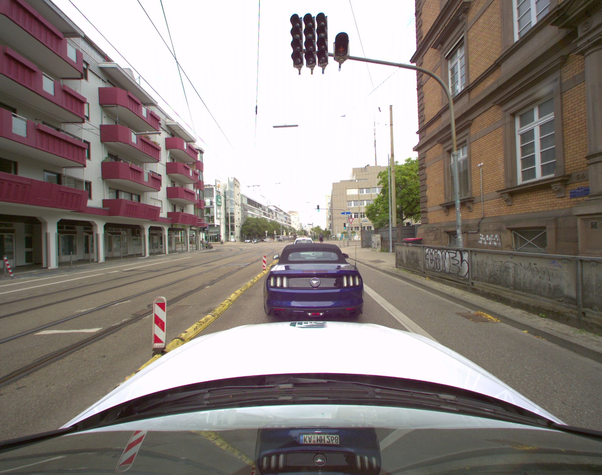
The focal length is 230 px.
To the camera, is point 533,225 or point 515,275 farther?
point 533,225

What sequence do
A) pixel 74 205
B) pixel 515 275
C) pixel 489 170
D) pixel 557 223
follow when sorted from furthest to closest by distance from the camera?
pixel 74 205 > pixel 489 170 > pixel 557 223 > pixel 515 275

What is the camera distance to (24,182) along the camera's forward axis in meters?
10.9

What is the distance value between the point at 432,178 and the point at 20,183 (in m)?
20.0

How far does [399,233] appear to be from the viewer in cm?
1479

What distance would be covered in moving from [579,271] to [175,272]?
12.6 m

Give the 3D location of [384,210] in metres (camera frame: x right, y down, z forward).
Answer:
(9.30, -2.95, 26.32)

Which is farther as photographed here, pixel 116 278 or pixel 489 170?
pixel 116 278

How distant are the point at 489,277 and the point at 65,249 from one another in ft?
86.3

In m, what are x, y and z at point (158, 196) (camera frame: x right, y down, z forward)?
(-15.47, -4.20, 23.83)

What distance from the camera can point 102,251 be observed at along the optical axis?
16.7 m

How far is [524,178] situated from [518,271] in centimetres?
504

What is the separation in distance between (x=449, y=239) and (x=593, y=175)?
542 centimetres

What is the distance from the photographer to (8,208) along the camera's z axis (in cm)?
1136

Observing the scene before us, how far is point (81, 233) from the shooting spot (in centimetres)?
1927

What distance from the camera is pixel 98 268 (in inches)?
547

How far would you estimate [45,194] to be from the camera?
39.0ft

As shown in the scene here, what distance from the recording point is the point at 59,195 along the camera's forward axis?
1249cm

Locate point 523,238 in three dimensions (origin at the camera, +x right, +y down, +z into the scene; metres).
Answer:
(6.61, 0.07, 6.83)

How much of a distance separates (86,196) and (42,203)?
7.82 feet

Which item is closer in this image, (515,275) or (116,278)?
(515,275)

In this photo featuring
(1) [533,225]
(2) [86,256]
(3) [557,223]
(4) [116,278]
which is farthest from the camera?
(2) [86,256]

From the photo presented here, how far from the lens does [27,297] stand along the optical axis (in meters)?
6.54
